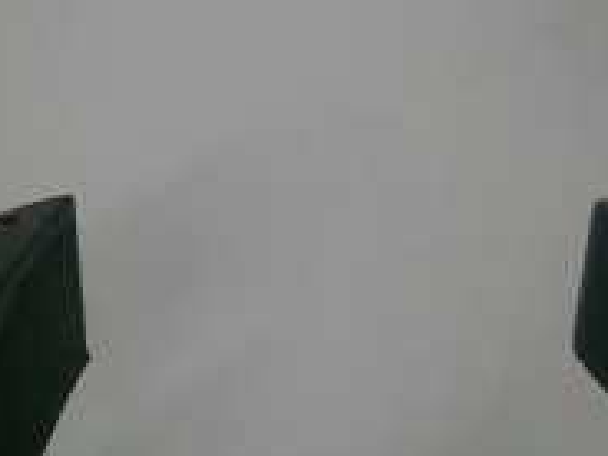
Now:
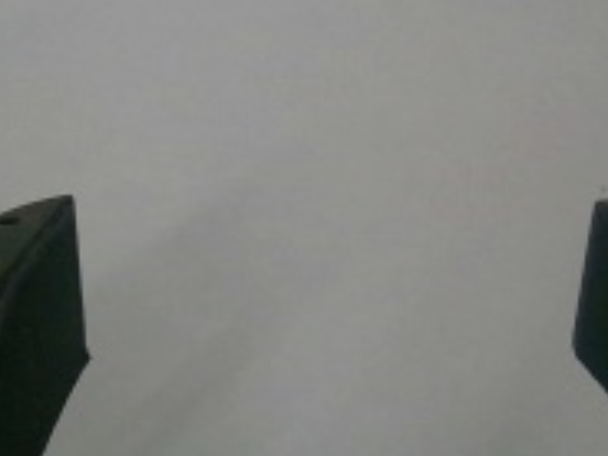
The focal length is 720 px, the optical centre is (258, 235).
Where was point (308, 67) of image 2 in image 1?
[381, 180]
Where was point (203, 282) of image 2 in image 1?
[276, 397]
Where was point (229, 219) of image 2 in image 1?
[303, 334]
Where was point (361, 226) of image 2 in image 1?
[424, 346]
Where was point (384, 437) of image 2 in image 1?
out of view
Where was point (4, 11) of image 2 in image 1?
[101, 110]
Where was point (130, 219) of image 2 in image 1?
[211, 330]
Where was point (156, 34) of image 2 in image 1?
[241, 140]
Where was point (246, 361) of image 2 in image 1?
out of view
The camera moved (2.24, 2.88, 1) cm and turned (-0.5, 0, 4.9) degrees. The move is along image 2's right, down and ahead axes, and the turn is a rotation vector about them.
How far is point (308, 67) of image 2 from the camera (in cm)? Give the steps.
Same point in image 1: (381, 180)
Lens distortion: small
Corrected for the turn = (381, 180) rotated by (0.5, 0, -4.9) degrees = (376, 163)
Parallax in y = 163 - 67 = 96 px
Pixels from centre = 163 - 235 = -72 px
Depth = (focal length * move down - pixels from centre * move ahead) / parallax = (720 * 2.88 - (-72) * 1) / 96 = (2073.6 - (-72)) / 96 = 2145.6 / 96 = 22.3 cm
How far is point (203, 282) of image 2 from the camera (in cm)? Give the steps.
Same point in image 1: (276, 397)
Lens distortion: small
Corrected for the turn = (276, 397) rotated by (0.5, 0, -4.9) degrees = (289, 388)
Parallax in y = 388 - 282 = 106 px
Pixels from centre = 388 - 235 = 153 px
Depth = (focal length * move down - pixels from centre * move ahead) / parallax = (720 * 2.88 - 153 * 1) / 106 = (2073.6 - 153) / 106 = 1920.6 / 106 = 18.1 cm
